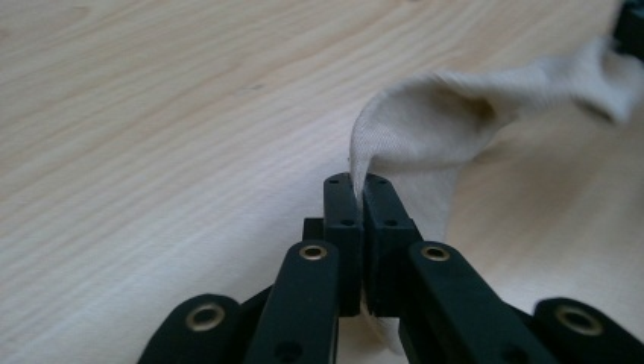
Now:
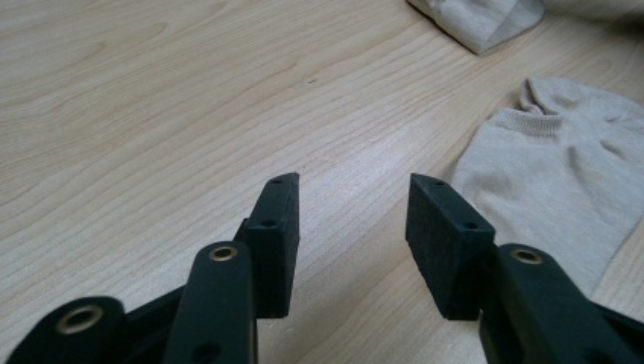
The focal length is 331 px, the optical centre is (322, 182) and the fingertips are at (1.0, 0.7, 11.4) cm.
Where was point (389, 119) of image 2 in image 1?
[342, 136]
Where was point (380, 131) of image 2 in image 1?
[331, 151]
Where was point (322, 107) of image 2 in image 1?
[265, 121]
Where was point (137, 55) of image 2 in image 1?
[47, 48]
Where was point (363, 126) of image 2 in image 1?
[311, 145]
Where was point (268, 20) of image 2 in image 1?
[212, 8]
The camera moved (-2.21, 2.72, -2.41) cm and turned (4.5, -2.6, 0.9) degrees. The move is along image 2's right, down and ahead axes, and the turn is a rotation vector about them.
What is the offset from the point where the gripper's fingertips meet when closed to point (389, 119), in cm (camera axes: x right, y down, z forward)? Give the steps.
Match in image 1: (342, 136)
Lens distortion: small
With the camera's turn undone = (342, 136) rotated by (-4.5, 2.6, -0.9) degrees = (356, 162)
Disparity in y = 162 − 119 = 43 px
Pixels from centre = 162 − 182 = -20 px
Depth = (focal length × move down − pixels from centre × move ahead) / disparity = (331 × 2.72 − (-20) × (-2.41)) / 43 = (900.32 − 48.2) / 43 = 852.12 / 43 = 19.8 cm
Right of the camera = (x − centre x) × depth / focal length = (389 − 322) × 19.8 / 331 = 4.0 cm
Down from the camera = (y − centre y) × depth / focal length = (119 − 182) × 19.8 / 331 = -3.8 cm
From the fingertips = (right, down, depth) − fingertips = (4.0, -3.8, 19.8) − (1.0, 0.7, 11.4) = (3.0, -4.5, 8.4) cm
Would the fingertips close on that exact spot? no
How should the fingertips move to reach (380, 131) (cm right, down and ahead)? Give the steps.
Match in image 1: (331, 151)
Lens distortion: small
With the camera's turn undone = (331, 151) rotated by (-4.5, 2.6, -0.9) degrees = (346, 177)
Disparity in y = 177 − 131 = 46 px
Pixels from centre = 177 − 182 = -5 px
Depth = (focal length × move down − pixels from centre × move ahead) / disparity = (331 × 2.72 − (-5) × (-2.41)) / 46 = (900.32 − 12.05) / 46 = 888.27 / 46 = 19.3 cm
Right of the camera = (x − centre x) × depth / focal length = (380 − 322) × 19.3 / 331 = 3.4 cm
Down from the camera = (y − centre y) × depth / focal length = (131 − 182) × 19.3 / 331 = -3.0 cm
From the fingertips = (right, down, depth) − fingertips = (3.4, -3.0, 19.3) − (1.0, 0.7, 11.4) = (2.4, -3.7, 7.9) cm
Would the fingertips close on that exact spot? no
